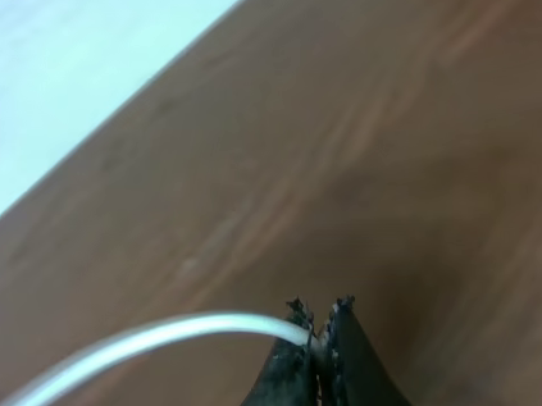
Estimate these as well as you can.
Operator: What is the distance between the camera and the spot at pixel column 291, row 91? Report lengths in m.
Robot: approx. 0.398m
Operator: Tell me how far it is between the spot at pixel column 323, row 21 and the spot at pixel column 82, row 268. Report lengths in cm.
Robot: approx. 34.7cm
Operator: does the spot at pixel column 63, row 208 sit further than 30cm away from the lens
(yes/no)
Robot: yes
